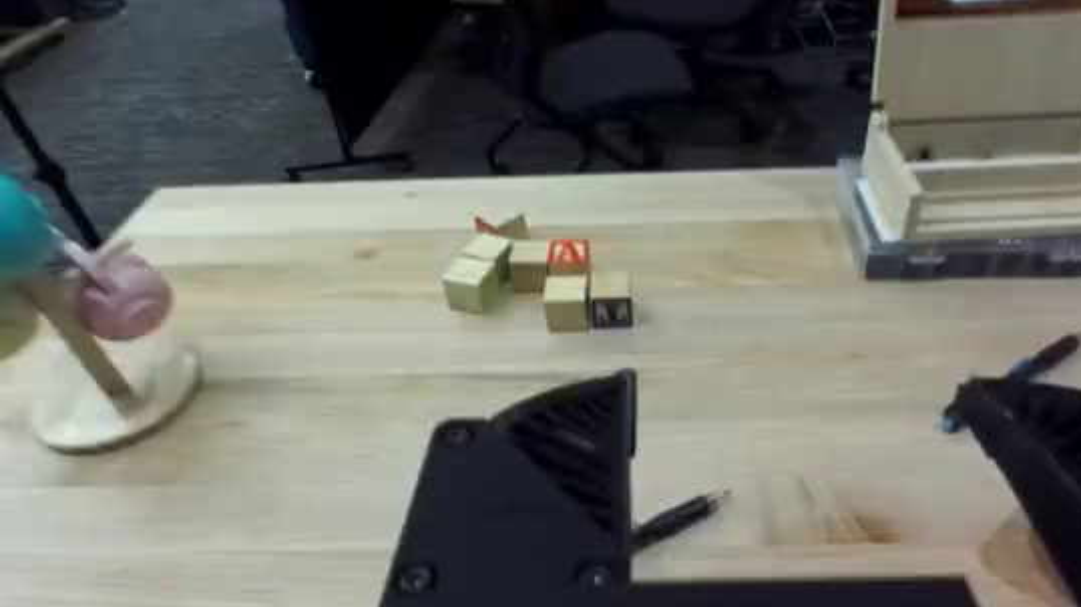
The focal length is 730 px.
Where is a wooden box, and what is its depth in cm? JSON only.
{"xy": [957, 169], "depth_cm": 52.9}
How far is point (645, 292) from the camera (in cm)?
54.3
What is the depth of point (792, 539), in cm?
39.7
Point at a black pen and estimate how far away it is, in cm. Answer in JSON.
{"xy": [704, 505], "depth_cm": 40.9}
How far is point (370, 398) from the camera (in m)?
0.48
